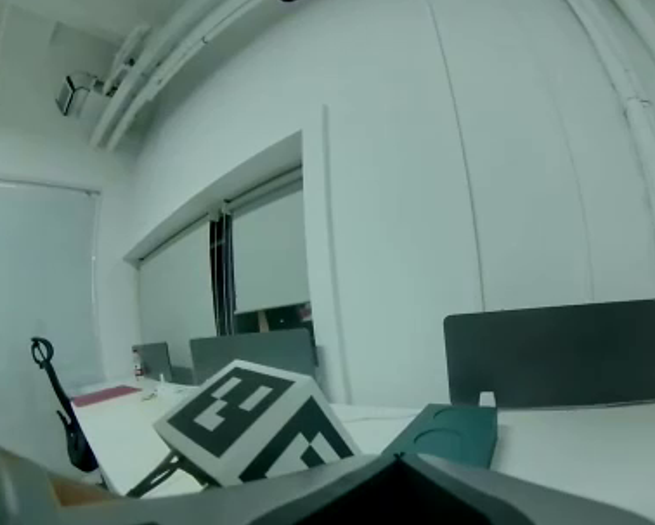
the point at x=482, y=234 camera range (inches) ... 25.4
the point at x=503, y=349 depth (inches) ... 18.6
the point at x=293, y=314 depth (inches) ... 47.9
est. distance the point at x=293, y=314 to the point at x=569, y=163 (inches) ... 46.6
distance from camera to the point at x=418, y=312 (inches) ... 28.3
